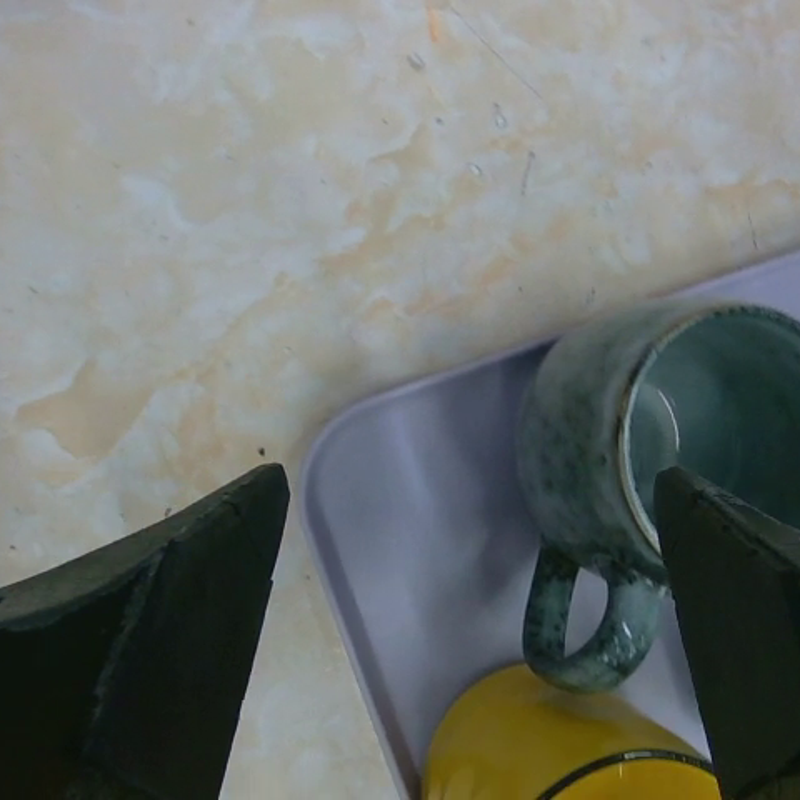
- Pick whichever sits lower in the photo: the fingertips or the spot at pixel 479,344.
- the fingertips
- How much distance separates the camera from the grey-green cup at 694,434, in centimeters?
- about 25.0 cm
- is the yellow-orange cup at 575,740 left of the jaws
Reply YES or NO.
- NO
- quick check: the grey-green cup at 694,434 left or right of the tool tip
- right
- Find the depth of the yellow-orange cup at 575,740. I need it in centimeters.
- about 17.5 cm
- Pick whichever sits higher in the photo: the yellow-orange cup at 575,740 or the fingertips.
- the fingertips
